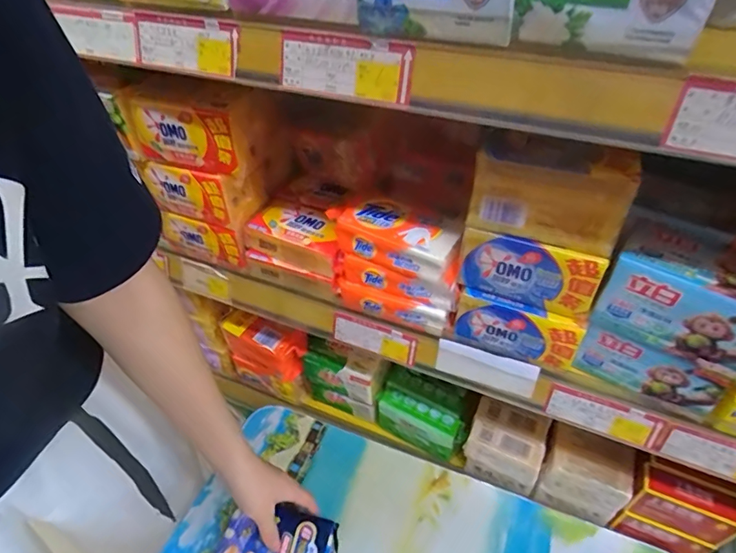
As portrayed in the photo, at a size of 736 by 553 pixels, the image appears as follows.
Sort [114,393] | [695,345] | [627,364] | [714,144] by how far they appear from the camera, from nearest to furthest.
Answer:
[714,144]
[695,345]
[627,364]
[114,393]

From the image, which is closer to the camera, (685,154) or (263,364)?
(685,154)

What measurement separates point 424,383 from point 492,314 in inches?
11.20

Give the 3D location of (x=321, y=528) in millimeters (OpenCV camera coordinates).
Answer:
(-51, 273, 498)

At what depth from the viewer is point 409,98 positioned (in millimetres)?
285

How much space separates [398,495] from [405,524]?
3.4 cm

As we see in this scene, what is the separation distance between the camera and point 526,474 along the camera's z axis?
0.55 m

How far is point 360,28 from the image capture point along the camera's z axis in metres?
0.28

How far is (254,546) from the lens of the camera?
479 millimetres

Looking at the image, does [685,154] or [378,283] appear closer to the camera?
[685,154]

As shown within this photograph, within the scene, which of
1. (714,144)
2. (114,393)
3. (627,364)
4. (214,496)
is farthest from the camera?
(214,496)

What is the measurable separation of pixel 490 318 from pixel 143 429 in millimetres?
400

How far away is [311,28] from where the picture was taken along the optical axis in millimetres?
293

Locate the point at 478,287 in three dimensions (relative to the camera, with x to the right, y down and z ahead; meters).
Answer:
(0.098, 0.010, 0.408)

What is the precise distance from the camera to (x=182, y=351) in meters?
0.38

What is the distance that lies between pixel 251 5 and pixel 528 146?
8.43 inches

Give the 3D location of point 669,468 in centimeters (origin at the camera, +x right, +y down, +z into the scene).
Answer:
(33.3, 21.2, 50.7)

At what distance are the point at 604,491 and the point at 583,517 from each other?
60 mm

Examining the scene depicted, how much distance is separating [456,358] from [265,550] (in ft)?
0.93

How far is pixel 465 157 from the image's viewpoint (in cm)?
51.2

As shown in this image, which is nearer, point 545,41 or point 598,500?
point 545,41

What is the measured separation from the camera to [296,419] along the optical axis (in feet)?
2.22

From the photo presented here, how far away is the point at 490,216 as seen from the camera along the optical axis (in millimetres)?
357
